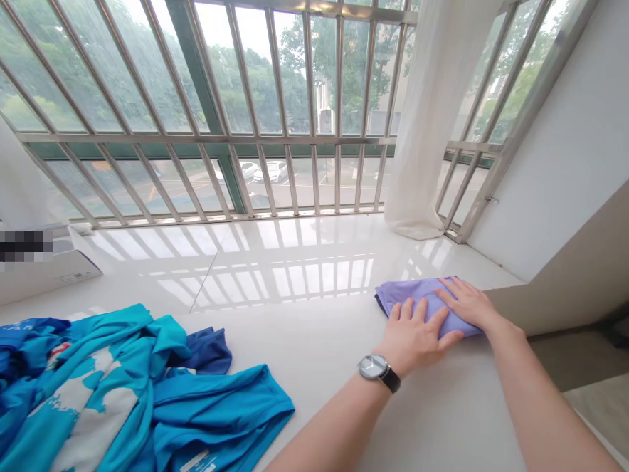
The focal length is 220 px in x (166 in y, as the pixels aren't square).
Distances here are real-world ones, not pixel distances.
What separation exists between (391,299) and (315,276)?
3.546 feet

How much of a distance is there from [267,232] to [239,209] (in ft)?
0.635

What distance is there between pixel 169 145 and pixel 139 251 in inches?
28.94

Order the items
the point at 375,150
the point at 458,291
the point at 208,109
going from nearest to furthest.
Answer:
the point at 458,291 < the point at 208,109 < the point at 375,150

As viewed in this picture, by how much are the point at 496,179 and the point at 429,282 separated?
19.67 inches

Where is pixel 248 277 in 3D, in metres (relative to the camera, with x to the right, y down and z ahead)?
(-0.408, 0.348, 1.457)

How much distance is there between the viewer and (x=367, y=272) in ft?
4.733

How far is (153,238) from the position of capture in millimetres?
1176

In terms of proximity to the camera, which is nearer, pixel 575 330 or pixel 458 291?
pixel 458 291

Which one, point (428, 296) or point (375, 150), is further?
point (375, 150)

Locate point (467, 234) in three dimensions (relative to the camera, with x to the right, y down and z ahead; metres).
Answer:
(0.577, -0.007, 0.761)

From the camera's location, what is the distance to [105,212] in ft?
3.384

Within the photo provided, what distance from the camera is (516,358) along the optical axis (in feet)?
0.866

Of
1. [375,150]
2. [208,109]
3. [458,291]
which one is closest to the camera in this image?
[458,291]

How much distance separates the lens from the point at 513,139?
21.65 inches

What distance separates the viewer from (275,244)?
1253mm

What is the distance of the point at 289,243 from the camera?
4.093ft

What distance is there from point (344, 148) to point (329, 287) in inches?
45.56

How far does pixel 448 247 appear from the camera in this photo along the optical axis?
2.790 feet

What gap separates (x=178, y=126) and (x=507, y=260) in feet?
4.214

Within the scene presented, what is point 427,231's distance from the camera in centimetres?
83.7

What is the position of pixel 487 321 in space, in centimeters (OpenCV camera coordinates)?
(28.6, 18.8, 32.4)
